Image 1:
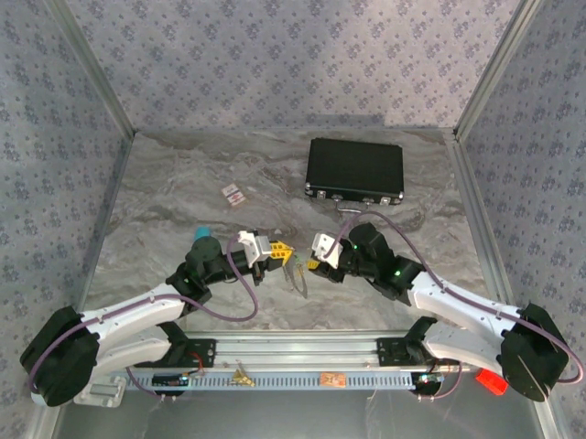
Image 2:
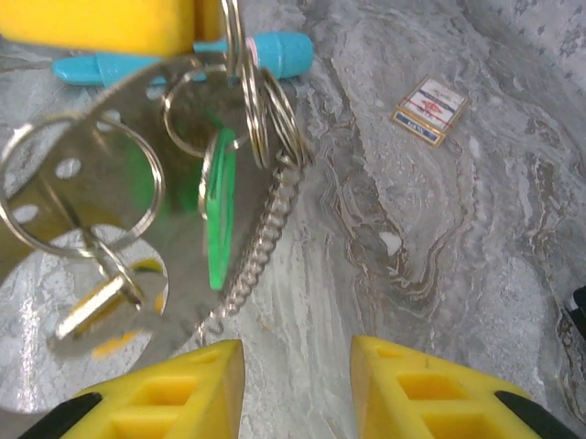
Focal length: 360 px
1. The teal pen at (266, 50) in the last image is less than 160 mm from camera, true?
nope
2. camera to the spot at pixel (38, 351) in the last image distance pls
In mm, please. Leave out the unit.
201
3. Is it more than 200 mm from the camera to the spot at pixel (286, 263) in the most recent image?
yep
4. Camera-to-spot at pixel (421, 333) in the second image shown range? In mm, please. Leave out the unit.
256
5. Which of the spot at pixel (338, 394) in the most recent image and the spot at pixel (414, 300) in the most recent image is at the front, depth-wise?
spot at pixel (338, 394) in the most recent image
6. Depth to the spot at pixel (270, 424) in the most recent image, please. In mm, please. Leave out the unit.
205
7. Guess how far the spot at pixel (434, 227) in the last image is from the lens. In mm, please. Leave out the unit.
313
